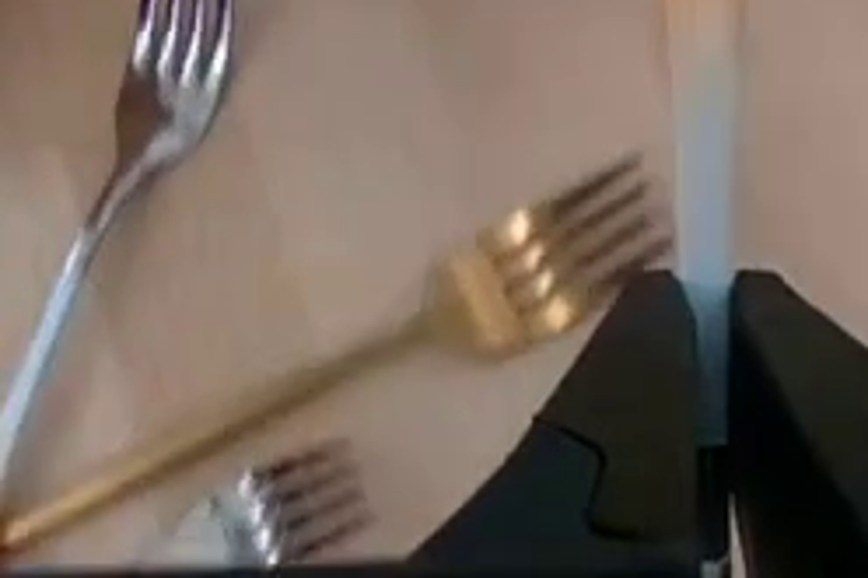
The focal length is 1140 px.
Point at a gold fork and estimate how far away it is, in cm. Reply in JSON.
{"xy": [523, 281], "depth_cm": 24.4}
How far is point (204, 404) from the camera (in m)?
0.257
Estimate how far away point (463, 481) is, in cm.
24.4
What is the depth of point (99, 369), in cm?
26.3
